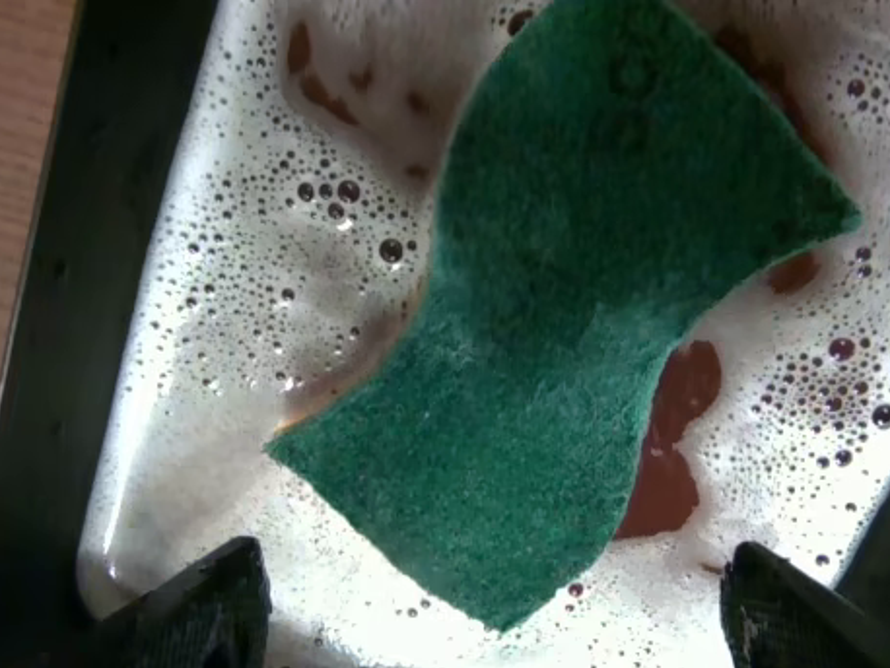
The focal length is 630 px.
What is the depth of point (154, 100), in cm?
11.7
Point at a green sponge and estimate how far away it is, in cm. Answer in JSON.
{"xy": [589, 292], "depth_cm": 11.8}
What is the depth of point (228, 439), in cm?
14.6
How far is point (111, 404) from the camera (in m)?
0.141
